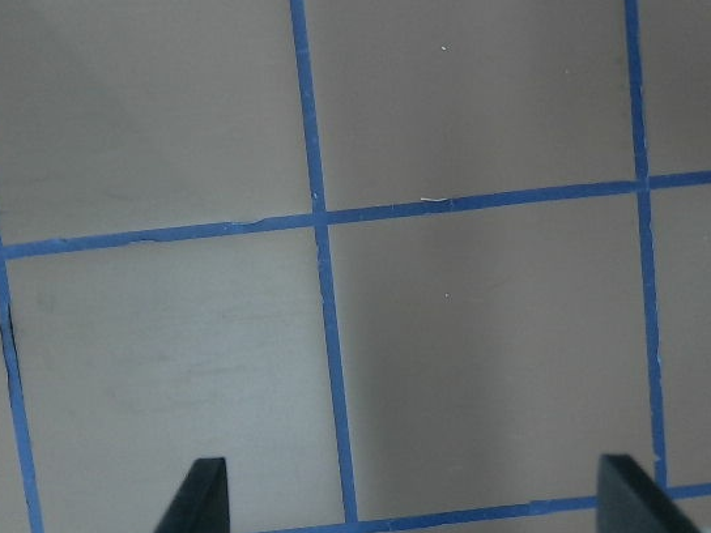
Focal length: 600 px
The 3D distance between the point at column 661, row 85 and the point at column 669, row 476 comes to 29.5 centimeters.
Measured from the camera, the point at column 170, row 269 is 44.9 centimeters away.
From where the picture was taken, the point at column 669, row 476 is about 46.3 centimeters away.
Looking through the camera, the point at column 661, row 85 is about 43.4 centimeters away.
From the viewpoint of this photo, the point at column 506, row 341 is 45.3 centimeters away.
Going straight from the point at column 170, row 269 to the point at column 128, row 422 covers 12.0 centimeters.
